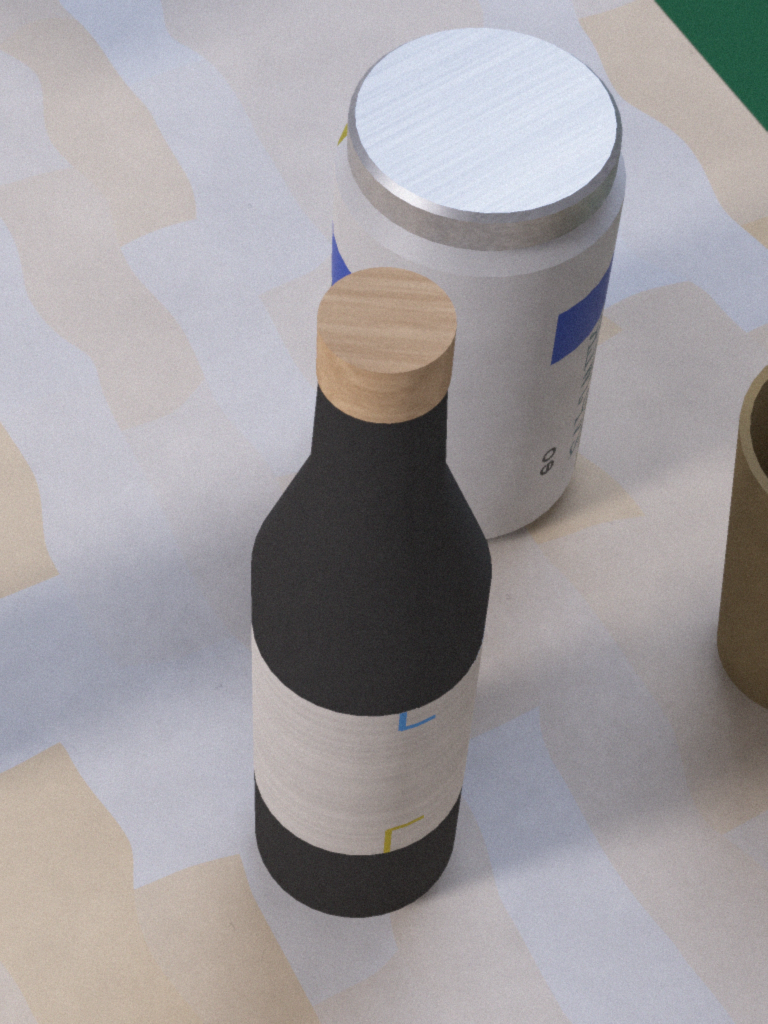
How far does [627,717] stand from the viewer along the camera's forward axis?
686 mm

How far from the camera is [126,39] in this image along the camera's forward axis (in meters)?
0.855

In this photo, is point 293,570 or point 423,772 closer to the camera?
point 293,570

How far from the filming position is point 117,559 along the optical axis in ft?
2.339

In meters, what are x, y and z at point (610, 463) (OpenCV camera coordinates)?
(0.076, -0.016, 0.744)

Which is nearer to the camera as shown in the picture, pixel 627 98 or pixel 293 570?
pixel 293 570

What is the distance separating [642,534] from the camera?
2.385ft

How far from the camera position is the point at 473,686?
57.4 cm

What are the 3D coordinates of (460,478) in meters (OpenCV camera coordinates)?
(0.024, -0.010, 0.687)

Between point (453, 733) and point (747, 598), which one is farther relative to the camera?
point (747, 598)

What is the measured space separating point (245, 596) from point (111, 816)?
88 mm

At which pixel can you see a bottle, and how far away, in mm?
(368, 614), 522 mm

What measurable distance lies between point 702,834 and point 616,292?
8.51 inches

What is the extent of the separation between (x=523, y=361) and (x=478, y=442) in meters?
0.038

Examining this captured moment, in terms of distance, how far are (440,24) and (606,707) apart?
31.3cm

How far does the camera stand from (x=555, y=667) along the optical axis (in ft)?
2.282

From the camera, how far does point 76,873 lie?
647 mm

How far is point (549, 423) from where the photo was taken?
0.679 meters
